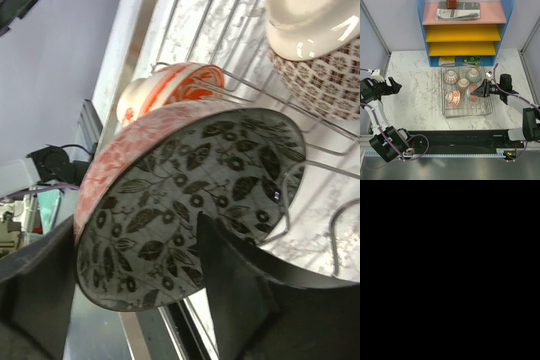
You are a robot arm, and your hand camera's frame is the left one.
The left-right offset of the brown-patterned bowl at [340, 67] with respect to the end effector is 10.0 centimeters to the right.
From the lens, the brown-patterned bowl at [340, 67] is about 14.4 centimeters away.
